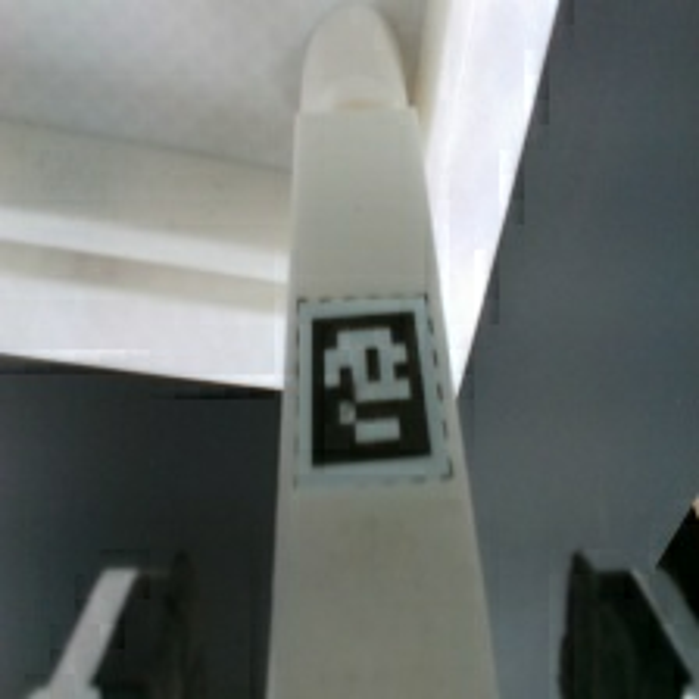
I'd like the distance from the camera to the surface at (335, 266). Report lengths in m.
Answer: The camera is 0.10 meters from the surface at (335, 266).
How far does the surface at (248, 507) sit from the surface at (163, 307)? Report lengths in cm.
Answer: About 10 centimeters apart.
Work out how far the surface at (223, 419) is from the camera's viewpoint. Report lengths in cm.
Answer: That's 22 centimeters.
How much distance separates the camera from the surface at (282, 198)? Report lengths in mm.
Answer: The camera is 165 millimeters from the surface at (282, 198).
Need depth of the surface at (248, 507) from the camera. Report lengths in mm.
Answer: 248 millimeters or so.
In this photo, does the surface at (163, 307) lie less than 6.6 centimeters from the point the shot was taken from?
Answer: no
